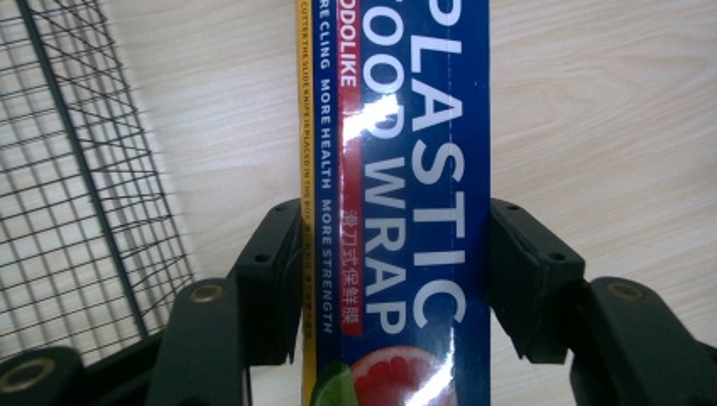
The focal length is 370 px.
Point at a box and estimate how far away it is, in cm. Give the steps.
Pixel: (394, 95)
Edges: (303, 203), (487, 200)
Apparent size = √((487 − 303)² + (203 − 200)²) = 184 px
Actual size ≈ 4.5 cm
Distance from the camera = focal length × actual size / apparent size = 370 × 4.5 / 184 = 9.0 cm
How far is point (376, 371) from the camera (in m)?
0.077
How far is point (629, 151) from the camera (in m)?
0.261
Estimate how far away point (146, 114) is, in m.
0.217
